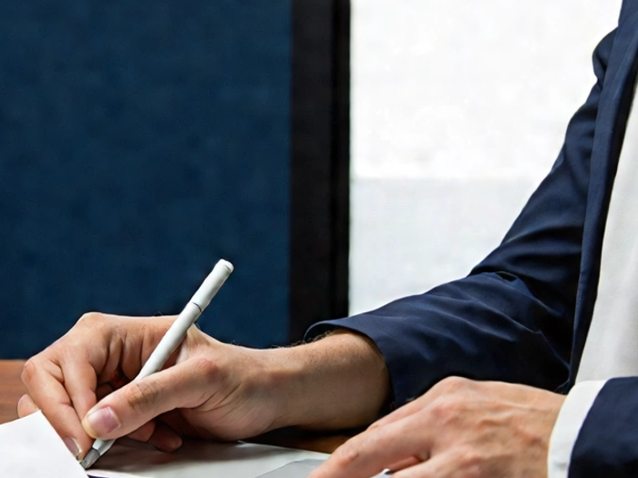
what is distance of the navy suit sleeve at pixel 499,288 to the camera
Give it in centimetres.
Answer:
~143 cm
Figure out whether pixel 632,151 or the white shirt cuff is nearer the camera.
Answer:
the white shirt cuff
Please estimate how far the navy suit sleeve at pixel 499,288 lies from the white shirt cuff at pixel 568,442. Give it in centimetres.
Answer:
~48 cm
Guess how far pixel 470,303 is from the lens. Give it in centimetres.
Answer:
~139 cm
